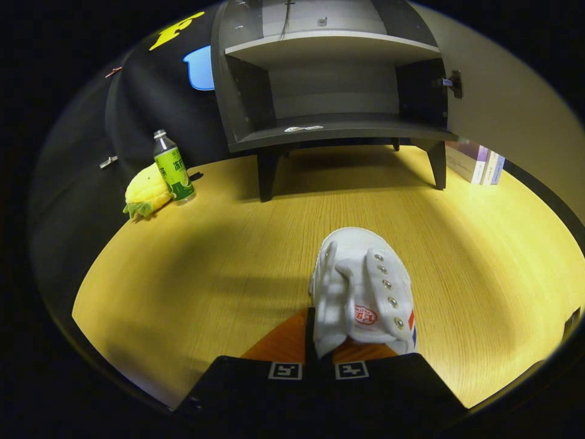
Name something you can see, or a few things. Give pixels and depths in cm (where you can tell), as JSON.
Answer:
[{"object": "white shoe", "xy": [363, 289]}, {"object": "wooden table", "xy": [218, 268], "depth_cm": 23.8}, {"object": "open shoe cabinet", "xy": [334, 91], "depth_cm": 41.2}]

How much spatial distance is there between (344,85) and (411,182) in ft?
1.14

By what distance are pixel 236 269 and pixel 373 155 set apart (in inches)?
16.38

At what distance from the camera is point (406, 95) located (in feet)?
1.04

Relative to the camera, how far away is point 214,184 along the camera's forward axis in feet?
1.61

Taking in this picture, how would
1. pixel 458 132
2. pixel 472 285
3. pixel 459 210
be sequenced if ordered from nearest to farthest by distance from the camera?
1. pixel 472 285
2. pixel 458 132
3. pixel 459 210

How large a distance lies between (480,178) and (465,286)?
11.67 inches

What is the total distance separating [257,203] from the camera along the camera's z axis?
35.1 cm

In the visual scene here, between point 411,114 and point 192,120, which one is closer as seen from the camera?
point 411,114

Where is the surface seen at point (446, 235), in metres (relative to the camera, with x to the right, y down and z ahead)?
(0.190, 0.020, 0.193)

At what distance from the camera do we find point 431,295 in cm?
14.1

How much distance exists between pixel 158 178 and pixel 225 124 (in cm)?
27.9

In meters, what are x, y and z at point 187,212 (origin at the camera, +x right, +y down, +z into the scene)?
(-0.231, -0.020, 0.398)

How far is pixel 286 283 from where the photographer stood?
19.8 cm

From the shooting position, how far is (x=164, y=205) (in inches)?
18.42

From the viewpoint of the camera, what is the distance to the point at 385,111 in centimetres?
41.3

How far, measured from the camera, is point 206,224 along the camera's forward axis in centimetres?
33.4

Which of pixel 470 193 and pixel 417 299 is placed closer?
pixel 417 299
